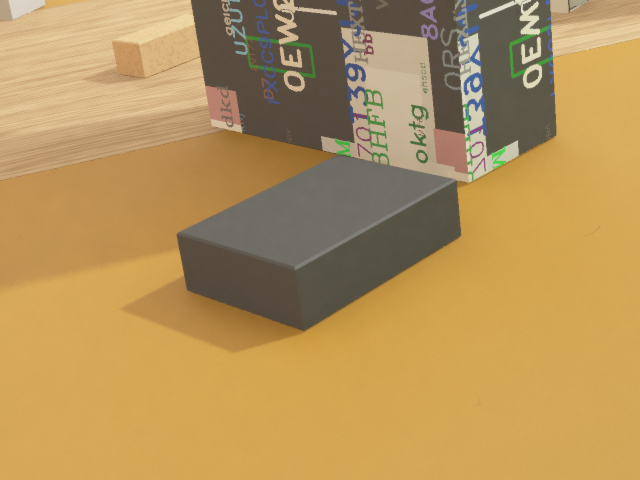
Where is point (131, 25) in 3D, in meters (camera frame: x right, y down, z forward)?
(-0.130, -0.148, 0.842)

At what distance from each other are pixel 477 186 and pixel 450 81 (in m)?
0.045

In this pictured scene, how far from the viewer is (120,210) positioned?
20.65 inches

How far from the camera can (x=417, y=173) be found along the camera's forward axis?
455mm

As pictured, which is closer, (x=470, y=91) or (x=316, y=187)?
(x=316, y=187)

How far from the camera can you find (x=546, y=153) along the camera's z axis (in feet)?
1.717

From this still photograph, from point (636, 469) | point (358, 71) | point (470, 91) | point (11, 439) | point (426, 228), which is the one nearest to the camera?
point (636, 469)

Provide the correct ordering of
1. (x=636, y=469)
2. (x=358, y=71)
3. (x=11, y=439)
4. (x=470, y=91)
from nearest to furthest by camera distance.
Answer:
(x=636, y=469) → (x=11, y=439) → (x=470, y=91) → (x=358, y=71)

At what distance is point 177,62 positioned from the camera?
727 mm

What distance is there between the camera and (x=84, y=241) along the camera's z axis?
0.498 m

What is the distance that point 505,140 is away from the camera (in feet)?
1.684

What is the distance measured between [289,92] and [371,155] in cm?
5.3

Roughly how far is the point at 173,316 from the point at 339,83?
156 mm

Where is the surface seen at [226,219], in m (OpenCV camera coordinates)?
(-0.033, -0.007, 0.437)

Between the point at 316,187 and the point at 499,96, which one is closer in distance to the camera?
the point at 316,187

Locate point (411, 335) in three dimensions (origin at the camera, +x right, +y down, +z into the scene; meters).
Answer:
(0.029, 0.031, 0.392)

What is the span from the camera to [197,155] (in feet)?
1.895

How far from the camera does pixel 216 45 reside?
0.586 meters

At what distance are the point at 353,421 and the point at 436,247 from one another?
11.3 centimetres

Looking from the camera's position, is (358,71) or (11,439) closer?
(11,439)

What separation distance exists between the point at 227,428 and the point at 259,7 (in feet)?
0.836

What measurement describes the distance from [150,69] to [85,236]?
232 millimetres

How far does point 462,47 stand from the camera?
0.480 meters
